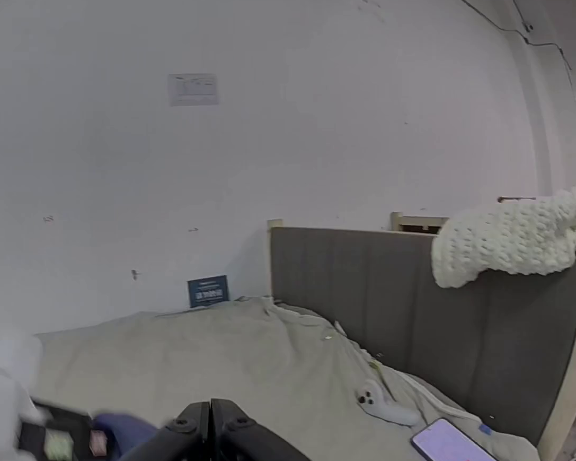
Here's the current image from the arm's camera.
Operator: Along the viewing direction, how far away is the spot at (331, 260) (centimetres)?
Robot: 86
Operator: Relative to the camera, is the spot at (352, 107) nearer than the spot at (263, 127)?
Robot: no
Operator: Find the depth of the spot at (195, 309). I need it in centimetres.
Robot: 114
